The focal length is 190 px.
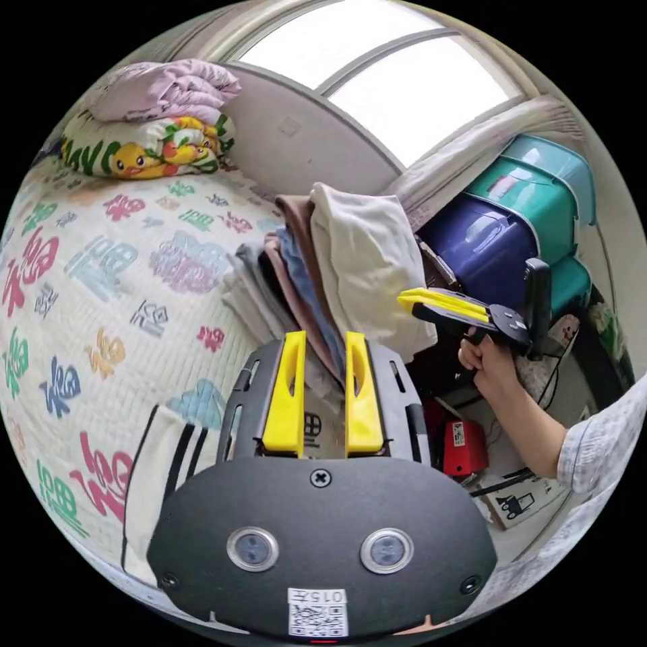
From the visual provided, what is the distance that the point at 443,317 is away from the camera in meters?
0.175
